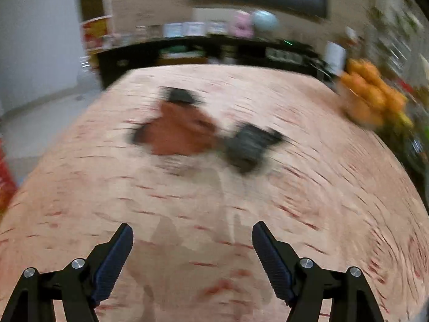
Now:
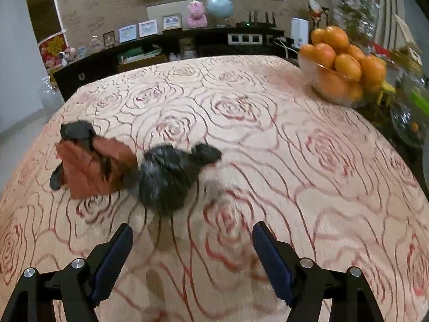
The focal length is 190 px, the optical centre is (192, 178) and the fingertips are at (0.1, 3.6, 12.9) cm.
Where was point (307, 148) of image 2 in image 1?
[337, 155]
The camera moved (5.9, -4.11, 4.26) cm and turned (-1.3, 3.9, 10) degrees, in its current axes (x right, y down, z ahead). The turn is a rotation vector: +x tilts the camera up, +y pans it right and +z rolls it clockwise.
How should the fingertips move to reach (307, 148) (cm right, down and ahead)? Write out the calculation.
In image 1: (337, 155)
Lens distortion: too large to triangulate
Depth by eye ~ 18.6 cm
Right of the camera ~ 13.1 cm
Down from the camera ~ -3.4 cm
Offset = (right, down, depth) - fingertips = (13.1, -3.4, 18.6) - (0.1, 3.6, 12.9) = (13.0, -7.0, 5.7) cm
Would closing now pinch that exact spot? no
